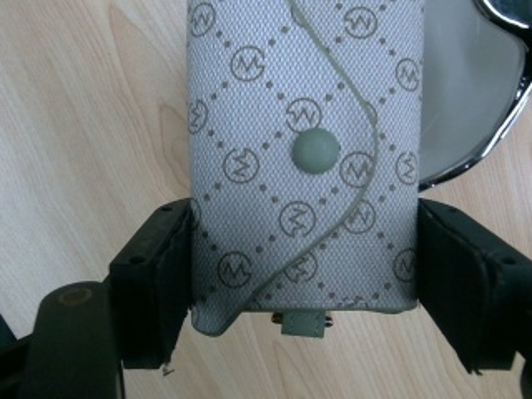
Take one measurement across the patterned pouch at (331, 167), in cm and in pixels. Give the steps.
Real size ≈ 5.5 cm
Edge pixels: (192, 167), (416, 167)
Apparent size = 416 - 192 = 224 px
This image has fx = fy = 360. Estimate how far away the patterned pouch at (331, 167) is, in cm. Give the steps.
Depth = focal length * real size / apparent size = 360 * 5.5 / 224 = 8.8 cm
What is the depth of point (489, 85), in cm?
13.2
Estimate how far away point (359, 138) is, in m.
0.085
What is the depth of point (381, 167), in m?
0.086
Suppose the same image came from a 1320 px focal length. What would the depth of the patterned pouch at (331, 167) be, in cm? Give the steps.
Depth = focal length * real size / apparent size = 1320 * 5.5 / 224 = 32.4 cm
